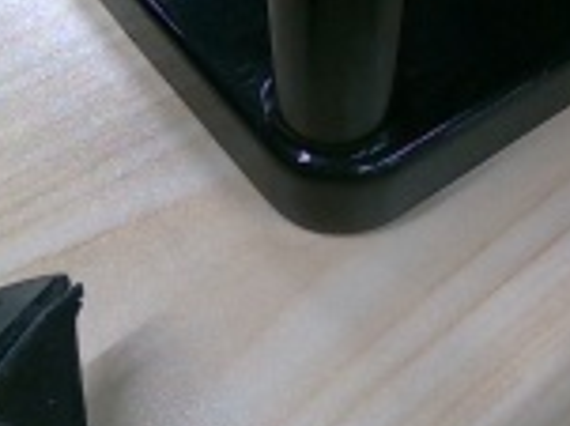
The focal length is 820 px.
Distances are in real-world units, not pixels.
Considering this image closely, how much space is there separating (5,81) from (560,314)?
0.301ft

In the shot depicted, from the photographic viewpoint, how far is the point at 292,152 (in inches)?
4.25

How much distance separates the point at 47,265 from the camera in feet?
0.379

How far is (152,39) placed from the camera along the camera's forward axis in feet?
0.419

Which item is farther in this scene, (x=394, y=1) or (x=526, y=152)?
(x=526, y=152)

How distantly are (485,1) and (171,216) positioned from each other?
56mm

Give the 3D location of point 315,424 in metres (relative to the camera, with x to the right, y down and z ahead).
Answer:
(0.004, 0.027, 0.101)

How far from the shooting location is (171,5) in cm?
12.4

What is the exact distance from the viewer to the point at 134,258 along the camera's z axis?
115 millimetres

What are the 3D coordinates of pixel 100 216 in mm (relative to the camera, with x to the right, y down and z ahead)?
(-26, 1, 119)

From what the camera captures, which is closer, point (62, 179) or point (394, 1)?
point (394, 1)

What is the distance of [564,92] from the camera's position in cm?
12.2

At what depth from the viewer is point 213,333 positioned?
109 mm

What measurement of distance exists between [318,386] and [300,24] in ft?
0.147

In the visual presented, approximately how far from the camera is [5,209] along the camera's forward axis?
0.121 metres

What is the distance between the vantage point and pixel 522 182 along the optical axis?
119 millimetres

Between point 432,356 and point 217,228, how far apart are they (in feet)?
0.115

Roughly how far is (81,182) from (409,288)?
5.0 cm

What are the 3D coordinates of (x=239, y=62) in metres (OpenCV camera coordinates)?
(-0.006, -0.021, 0.117)
